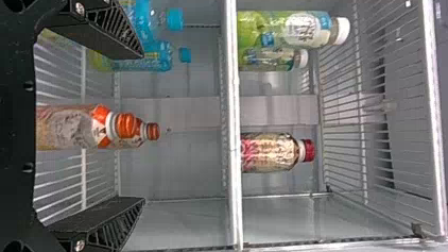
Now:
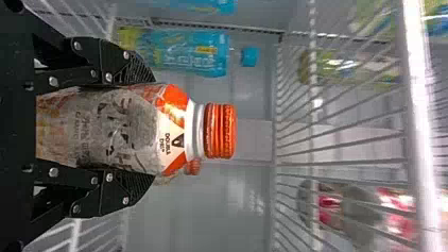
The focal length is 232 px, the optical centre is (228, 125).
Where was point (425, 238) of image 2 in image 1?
[229, 153]
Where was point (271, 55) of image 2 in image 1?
[216, 44]
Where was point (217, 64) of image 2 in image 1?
[162, 63]
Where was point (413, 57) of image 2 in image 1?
[228, 70]
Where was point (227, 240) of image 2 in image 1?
[194, 184]
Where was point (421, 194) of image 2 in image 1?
[229, 135]
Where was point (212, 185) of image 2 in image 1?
[180, 147]
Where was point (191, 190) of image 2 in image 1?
[165, 152]
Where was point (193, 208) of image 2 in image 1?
[167, 165]
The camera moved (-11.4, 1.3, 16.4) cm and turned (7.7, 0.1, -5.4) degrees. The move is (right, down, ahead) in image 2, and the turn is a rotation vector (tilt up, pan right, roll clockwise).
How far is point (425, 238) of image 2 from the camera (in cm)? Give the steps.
In image 1: (229, 153)
Lens distortion: small
Without the rotation = (229, 153) rotated by (-7.7, -0.1, 5.4) degrees = (224, 185)
Parallax in x = 224 - 425 = -201 px
Pixels from centre = 224 - 228 = -4 px
Depth = (focal length * move right - pixels from centre * move ahead) / parallax = (232 * (-11.4) - (-4) * 16.4) / (-201) = (-2644.8 - (-65.6)) / (-201) = -2579.2 / (-201) = 12.8 cm
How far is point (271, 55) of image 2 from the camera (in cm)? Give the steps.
In image 1: (216, 44)
Lens distortion: small
Without the rotation = (216, 44) rotated by (-7.7, -0.1, 5.4) degrees = (222, 77)
Parallax in x = 222 - 271 = -49 px
Pixels from centre = 222 - 228 = -6 px
Depth = (focal length * move right - pixels from centre * move ahead) / parallax = (232 * (-11.4) - (-6) * 16.4) / (-49) = (-2644.8 - (-98.4)) / (-49) = -2546.4 / (-49) = 52.0 cm
